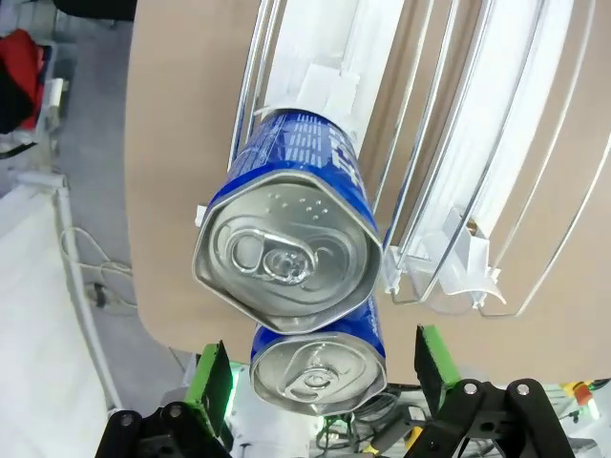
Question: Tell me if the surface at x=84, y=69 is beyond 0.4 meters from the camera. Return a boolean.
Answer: true

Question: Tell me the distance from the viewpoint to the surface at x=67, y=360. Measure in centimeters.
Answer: around 149.1 centimeters

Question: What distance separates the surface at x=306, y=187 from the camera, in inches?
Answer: around 3.3 inches

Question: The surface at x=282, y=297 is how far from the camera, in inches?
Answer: around 4.0 inches

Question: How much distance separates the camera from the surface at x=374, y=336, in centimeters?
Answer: around 11.9 centimeters

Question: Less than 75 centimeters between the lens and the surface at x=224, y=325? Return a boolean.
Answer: true

